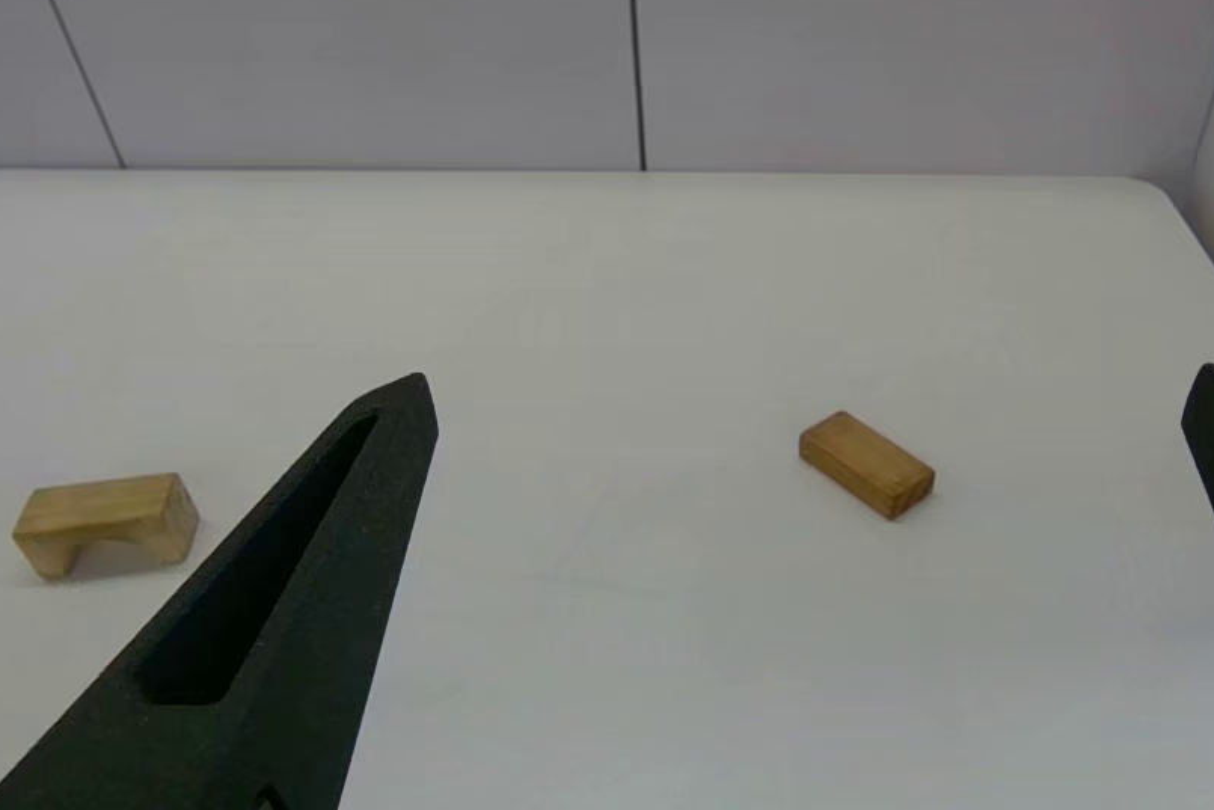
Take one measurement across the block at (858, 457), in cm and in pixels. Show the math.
Real size ≈ 6.1 cm
Endpoints: (812, 426), (919, 500)
Size in pixels = √((919 − 812)² + (500 − 426)²) = 130 px
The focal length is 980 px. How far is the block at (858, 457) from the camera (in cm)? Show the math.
Distance = focal length × real size / size in pixels = 980 × 6.1 / 130 = 46.0 cm
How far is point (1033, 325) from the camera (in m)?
0.548
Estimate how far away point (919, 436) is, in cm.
47.1
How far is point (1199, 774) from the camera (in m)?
0.330
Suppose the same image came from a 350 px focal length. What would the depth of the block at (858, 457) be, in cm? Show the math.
Distance = focal length × real size / size in pixels = 350 × 6.1 / 130 = 16.4 cm
